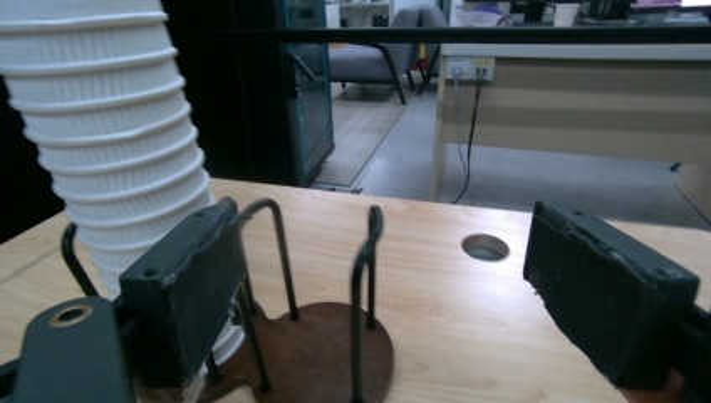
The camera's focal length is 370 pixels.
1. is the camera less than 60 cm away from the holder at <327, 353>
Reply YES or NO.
YES
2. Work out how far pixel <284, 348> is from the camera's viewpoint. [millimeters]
277 mm
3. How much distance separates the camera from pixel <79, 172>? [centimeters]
17.6 cm
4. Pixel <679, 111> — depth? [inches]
48.5 in
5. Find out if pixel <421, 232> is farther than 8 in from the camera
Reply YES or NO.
YES
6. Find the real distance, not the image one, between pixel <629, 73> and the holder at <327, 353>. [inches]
57.4 in
